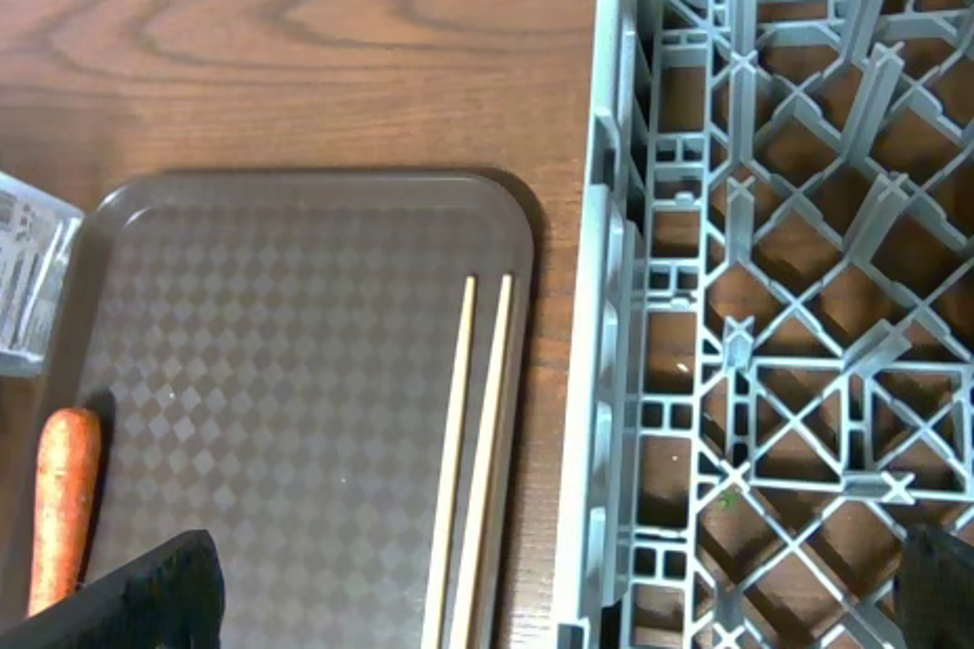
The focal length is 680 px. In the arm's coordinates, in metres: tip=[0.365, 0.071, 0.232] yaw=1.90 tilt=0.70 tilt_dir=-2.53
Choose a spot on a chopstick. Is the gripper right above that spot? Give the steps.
Chopstick: pixel (438, 568)
Spot straight below the gripper: (681, 530)
Error right in the picture ≈ -0.121 m
Error up in the picture ≈ -0.021 m
Picture right, in the arm's axes = (cos(yaw), sin(yaw)) = (cos(1.90), sin(1.90)) = (-0.323, 0.946)
Picture up, in the arm's axes = (-sin(yaw), cos(yaw)) = (-0.946, -0.323)
Move = error right · picture right + error up · picture up = -0.121 · (-0.323, 0.946) + (-0.021) · (-0.946, -0.323) = (0.059, -0.108) m
Goal = tip + move = (0.365, 0.071) + (0.059, -0.108) = (0.424, -0.037) m
Length of the move = √(0.059² + (-0.108)²) = 0.123 m
Lined up (within 0.02 m)? 0.123 ≥ 0.02, so no
